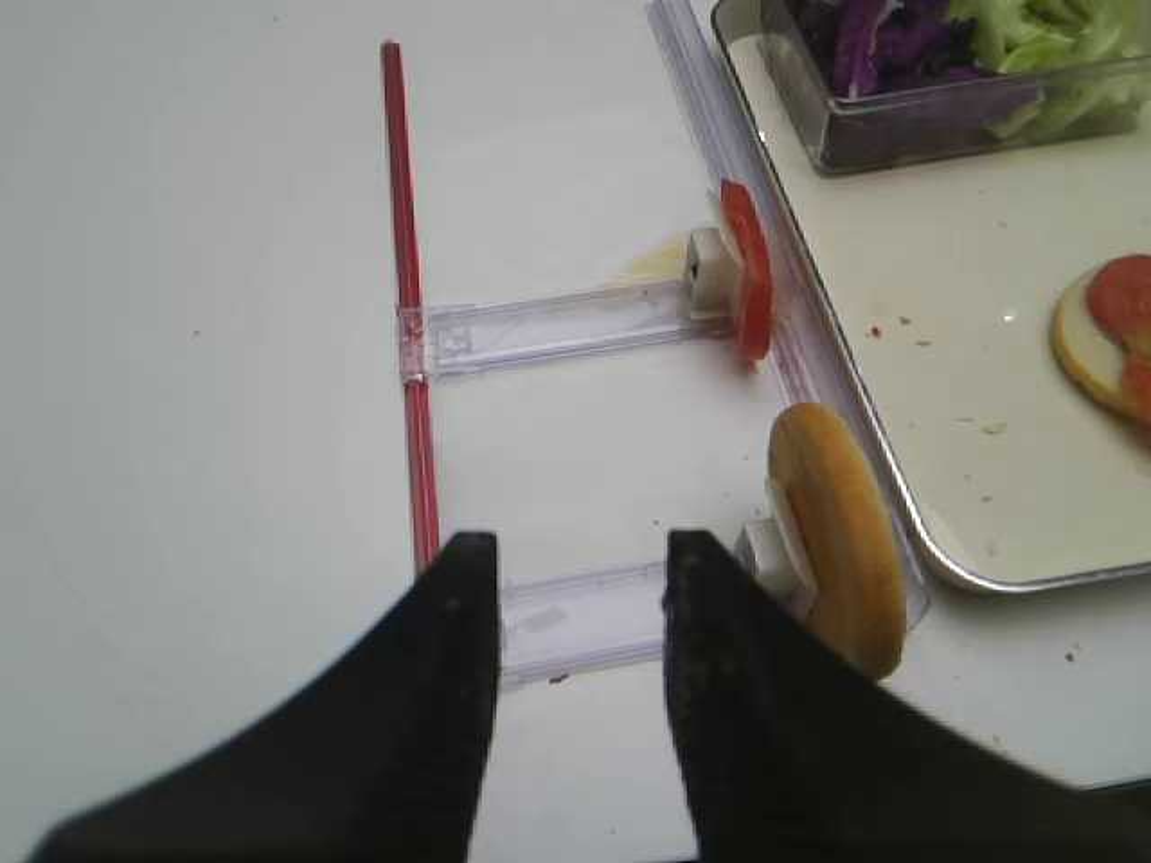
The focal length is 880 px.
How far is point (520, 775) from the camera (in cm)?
30.7
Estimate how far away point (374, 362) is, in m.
0.40
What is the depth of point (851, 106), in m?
0.42
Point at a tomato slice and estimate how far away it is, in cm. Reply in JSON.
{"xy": [747, 297], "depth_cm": 35.7}
